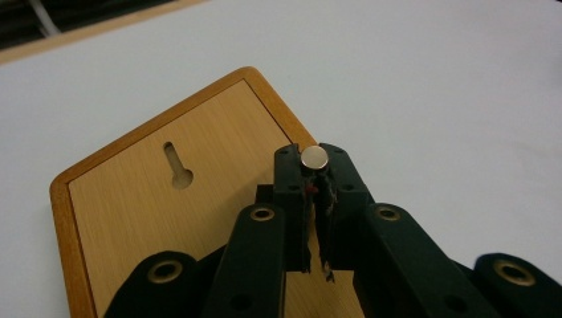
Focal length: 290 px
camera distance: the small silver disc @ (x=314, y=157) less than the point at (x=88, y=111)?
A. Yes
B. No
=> A
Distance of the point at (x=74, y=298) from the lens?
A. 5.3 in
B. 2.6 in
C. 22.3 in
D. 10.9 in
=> A
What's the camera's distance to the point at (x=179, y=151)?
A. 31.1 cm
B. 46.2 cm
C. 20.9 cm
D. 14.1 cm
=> D
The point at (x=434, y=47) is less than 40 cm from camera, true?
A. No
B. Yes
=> B
